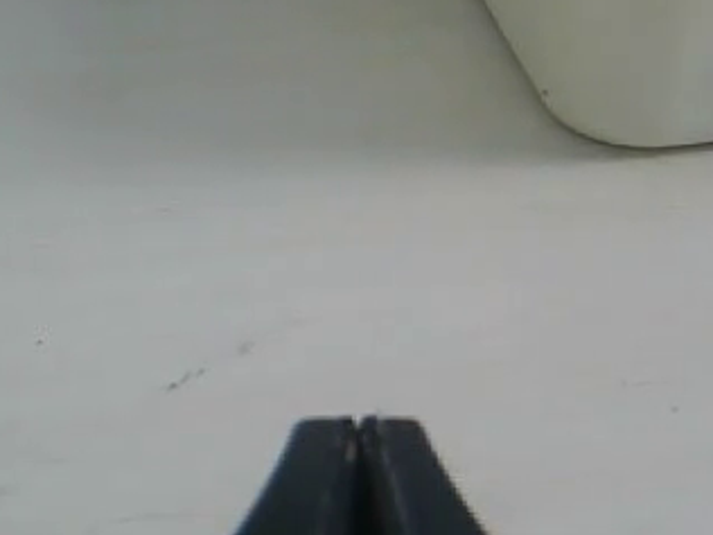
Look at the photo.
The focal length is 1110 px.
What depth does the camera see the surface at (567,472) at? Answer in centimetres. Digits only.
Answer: 34.5
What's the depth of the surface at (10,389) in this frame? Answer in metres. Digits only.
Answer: 0.382
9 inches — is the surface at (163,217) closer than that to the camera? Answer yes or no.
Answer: No
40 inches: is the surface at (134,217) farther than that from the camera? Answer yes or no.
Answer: No
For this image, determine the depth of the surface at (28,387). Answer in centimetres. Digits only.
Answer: 38.2
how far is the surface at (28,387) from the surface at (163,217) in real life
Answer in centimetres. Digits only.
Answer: 10.2
